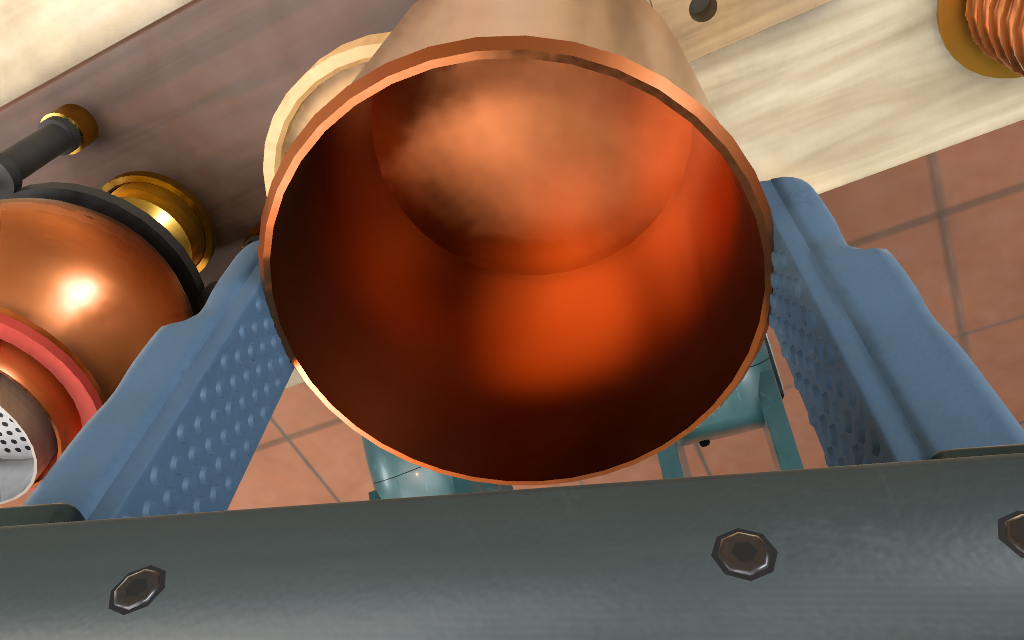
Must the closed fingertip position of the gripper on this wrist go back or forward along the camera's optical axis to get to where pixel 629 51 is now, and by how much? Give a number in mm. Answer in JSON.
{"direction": "back", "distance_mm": 27}

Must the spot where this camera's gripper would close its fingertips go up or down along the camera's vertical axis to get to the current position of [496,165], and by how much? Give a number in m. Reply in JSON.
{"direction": "up", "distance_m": 0.030}

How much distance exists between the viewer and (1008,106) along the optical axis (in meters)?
0.372

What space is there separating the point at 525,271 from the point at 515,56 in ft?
0.400

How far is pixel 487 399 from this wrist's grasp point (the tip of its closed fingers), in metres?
0.044

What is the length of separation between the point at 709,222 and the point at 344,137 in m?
0.087

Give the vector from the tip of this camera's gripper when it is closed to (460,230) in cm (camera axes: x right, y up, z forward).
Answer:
(-1.7, 1.3, 7.2)

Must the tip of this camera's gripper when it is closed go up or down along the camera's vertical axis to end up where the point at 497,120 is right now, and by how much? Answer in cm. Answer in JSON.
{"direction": "up", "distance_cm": 4.1}

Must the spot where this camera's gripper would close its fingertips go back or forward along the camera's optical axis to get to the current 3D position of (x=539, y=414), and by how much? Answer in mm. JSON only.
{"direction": "forward", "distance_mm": 25}

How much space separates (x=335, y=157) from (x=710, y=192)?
87 millimetres

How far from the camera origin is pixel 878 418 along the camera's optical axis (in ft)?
0.281

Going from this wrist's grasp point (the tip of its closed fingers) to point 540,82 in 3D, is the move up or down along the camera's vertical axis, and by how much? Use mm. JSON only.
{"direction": "up", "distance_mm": 49}

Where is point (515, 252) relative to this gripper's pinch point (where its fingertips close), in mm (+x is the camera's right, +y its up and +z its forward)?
(0, 7, 75)

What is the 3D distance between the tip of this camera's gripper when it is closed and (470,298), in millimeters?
64

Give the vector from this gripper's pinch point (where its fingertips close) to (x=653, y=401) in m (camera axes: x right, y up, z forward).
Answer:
(0.029, -0.031, 0.012)

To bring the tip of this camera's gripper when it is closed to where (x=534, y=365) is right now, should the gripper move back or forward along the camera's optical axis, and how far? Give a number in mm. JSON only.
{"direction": "forward", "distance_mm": 41}

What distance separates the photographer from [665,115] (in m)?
0.202

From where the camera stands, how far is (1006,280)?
125.2 cm

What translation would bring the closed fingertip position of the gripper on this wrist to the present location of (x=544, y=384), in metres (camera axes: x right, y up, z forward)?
(0.007, -0.029, 0.034)

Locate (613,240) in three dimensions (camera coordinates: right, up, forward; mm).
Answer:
(30, 23, 223)
